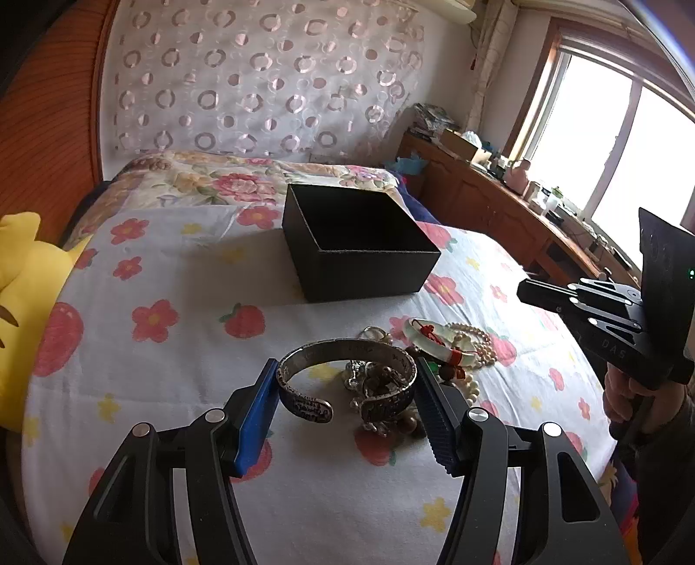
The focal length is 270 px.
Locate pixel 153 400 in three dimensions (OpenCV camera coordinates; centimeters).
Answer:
(-12.8, 6.9, 13.3)

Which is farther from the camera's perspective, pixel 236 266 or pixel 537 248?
pixel 537 248

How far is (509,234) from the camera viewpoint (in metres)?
1.270

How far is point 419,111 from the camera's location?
1.778 metres

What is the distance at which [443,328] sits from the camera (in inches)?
8.15

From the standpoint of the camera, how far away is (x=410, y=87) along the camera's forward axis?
5.342ft

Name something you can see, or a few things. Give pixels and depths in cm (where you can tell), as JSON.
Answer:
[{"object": "bedsheet", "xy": [174, 348], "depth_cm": 16.5}, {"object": "black box", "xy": [361, 244]}, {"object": "cuff bracelet", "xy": [345, 383]}]

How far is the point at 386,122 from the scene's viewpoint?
1.825m

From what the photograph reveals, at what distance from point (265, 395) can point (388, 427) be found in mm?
105

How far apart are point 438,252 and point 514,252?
132.0 centimetres

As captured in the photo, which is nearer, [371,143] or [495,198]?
[495,198]

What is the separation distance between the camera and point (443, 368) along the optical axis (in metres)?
0.187

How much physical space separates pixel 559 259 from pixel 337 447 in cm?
142.1

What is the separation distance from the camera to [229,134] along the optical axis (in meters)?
1.534

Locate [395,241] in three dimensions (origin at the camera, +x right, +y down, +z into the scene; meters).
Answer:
(0.057, -0.063, 0.306)

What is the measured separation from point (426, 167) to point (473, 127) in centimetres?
58.5

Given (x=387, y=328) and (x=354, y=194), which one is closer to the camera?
(x=387, y=328)

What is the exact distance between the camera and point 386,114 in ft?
5.789
